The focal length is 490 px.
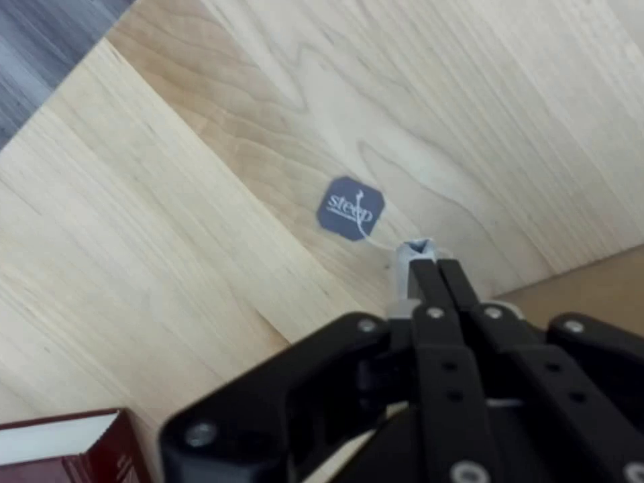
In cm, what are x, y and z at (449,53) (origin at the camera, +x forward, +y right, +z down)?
(21.1, 5.6, -8.2)

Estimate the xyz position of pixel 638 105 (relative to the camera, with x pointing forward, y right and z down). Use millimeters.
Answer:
(210, 140, -60)

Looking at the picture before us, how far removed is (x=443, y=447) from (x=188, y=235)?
195mm

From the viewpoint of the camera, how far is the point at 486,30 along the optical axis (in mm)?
207

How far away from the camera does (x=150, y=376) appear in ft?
0.890

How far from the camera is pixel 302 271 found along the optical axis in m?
0.246

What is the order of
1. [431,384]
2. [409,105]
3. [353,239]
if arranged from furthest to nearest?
[353,239] > [409,105] > [431,384]

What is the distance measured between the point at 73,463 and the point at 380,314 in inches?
6.49

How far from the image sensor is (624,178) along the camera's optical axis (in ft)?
0.721

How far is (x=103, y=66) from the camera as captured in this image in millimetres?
226

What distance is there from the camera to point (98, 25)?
106.7 centimetres

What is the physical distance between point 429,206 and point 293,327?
0.093 metres

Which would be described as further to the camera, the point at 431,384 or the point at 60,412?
the point at 60,412

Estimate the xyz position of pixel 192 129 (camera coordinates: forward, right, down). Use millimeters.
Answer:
(231, -59, -52)

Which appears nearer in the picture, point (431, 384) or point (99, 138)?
point (431, 384)

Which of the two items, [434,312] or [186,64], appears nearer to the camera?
[434,312]

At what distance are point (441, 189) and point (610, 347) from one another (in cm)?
13.0

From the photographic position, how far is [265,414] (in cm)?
9.0

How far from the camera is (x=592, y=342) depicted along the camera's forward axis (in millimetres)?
111

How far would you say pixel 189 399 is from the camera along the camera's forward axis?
0.274 meters

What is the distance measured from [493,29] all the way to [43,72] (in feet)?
3.804

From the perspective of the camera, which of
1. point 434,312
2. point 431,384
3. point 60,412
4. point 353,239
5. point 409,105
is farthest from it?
point 60,412

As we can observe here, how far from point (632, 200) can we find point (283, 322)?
179mm
